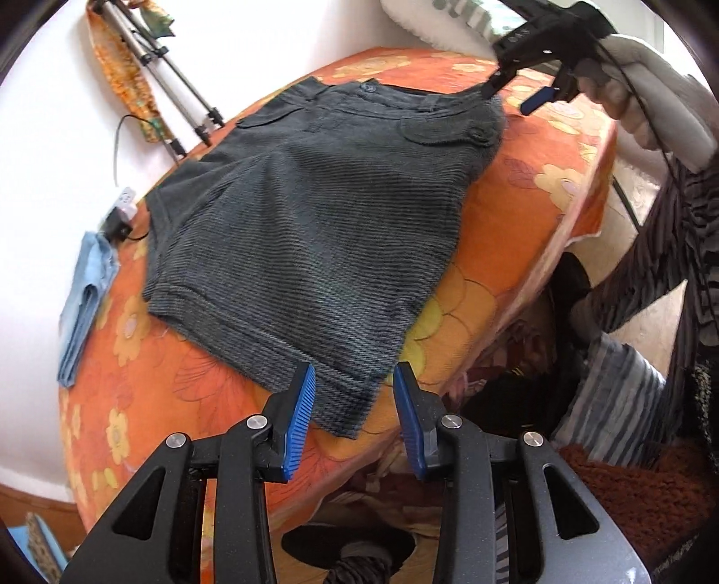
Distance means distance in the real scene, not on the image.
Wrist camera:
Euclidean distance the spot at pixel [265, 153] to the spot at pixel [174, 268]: 15.4 centimeters
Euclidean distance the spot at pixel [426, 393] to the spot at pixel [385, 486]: 43.9 centimeters
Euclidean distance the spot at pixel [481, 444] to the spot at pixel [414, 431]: 2.1 centimeters
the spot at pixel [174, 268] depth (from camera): 22.6 centimeters
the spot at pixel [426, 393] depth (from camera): 9.2 centimeters
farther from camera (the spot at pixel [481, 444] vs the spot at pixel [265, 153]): the spot at pixel [265, 153]
